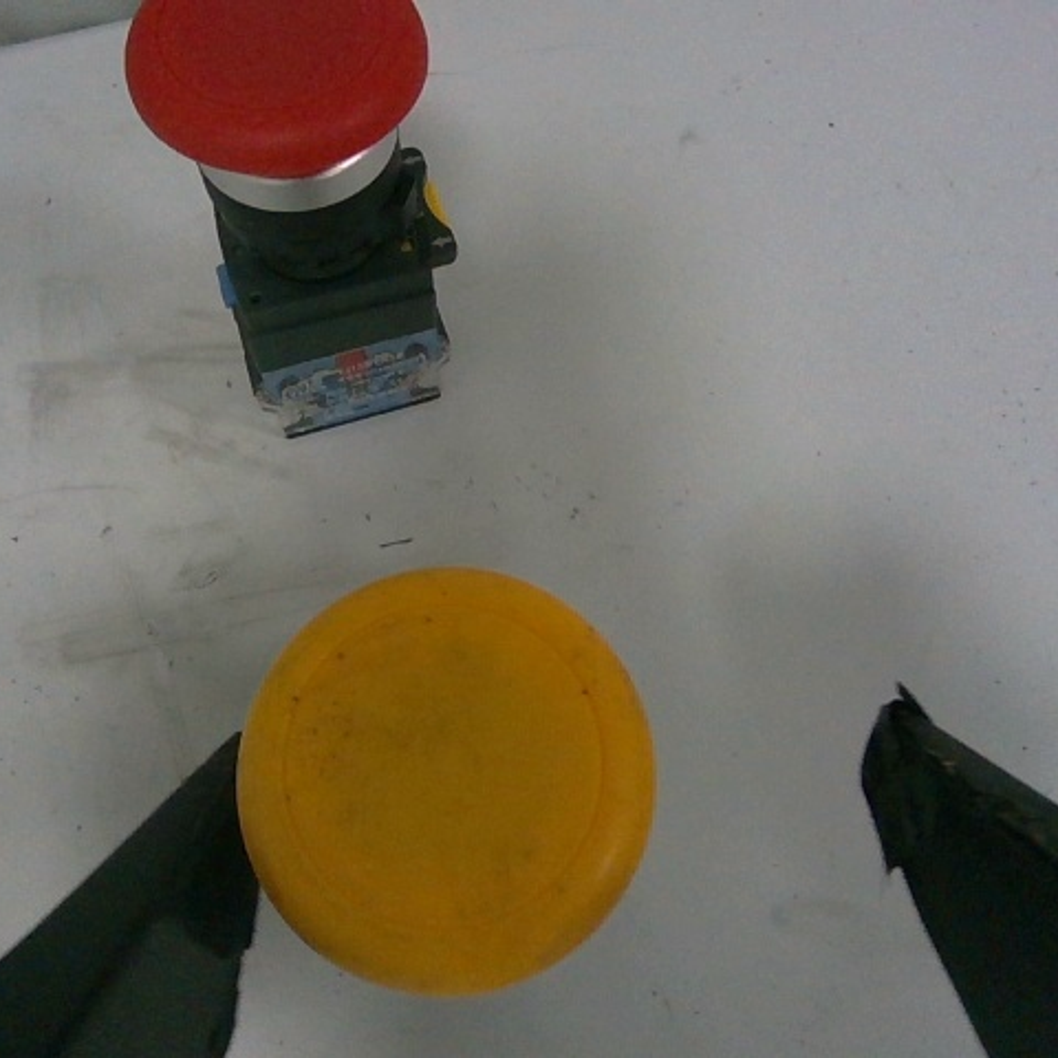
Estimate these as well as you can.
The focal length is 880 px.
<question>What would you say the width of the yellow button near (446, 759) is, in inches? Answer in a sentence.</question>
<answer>To grasp the yellow button near (446, 759), the gripper must open about 1.5in.</answer>
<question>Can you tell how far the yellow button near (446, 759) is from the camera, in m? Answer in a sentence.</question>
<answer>The distance between the lens and the yellow button near (446, 759) is 0.078m.</answer>
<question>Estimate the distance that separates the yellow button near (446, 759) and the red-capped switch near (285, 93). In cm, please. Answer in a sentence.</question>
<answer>A straight line from the yellow button near (446, 759) to the red-capped switch near (285, 93) would be 8.4cm long.</answer>
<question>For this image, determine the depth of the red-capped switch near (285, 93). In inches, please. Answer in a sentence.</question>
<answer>Seen from the camera, the red-capped switch near (285, 93) lies at a depth of 4.3in.</answer>
